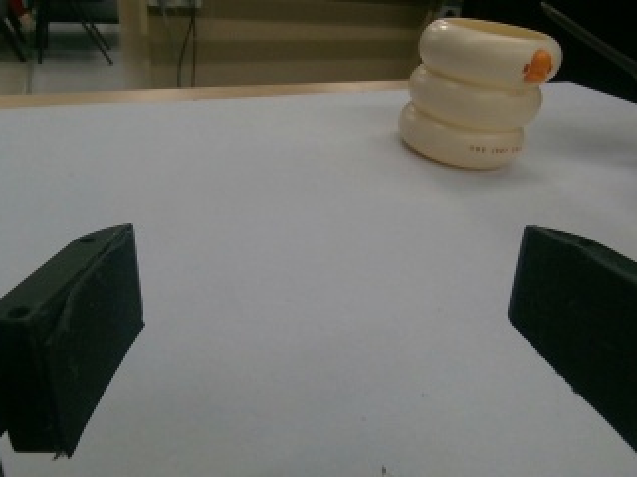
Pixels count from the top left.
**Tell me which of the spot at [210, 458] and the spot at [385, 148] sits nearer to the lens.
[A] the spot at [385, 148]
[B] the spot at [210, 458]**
[B]

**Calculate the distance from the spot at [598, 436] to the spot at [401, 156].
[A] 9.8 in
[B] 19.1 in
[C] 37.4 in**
[A]

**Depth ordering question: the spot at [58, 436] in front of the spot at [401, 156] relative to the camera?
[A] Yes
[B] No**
[A]

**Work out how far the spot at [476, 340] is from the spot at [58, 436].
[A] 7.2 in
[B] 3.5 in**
[A]

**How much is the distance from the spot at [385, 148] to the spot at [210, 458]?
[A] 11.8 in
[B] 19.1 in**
[A]

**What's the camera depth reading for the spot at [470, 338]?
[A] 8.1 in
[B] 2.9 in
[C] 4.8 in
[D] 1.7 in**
[A]

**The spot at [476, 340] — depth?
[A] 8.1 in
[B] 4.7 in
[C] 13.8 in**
[A]

